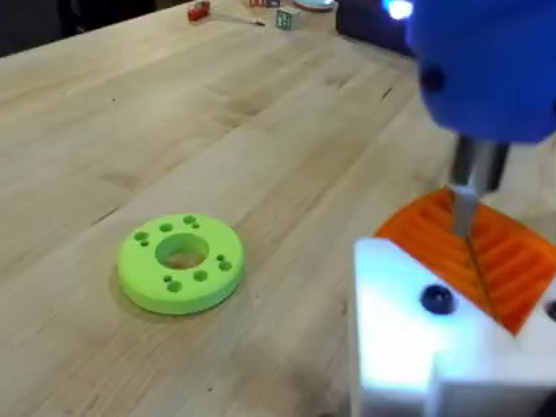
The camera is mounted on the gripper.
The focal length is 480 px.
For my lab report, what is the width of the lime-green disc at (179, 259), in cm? I'd estimate 8.7 centimeters.
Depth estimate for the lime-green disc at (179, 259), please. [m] It's about 0.369 meters away.
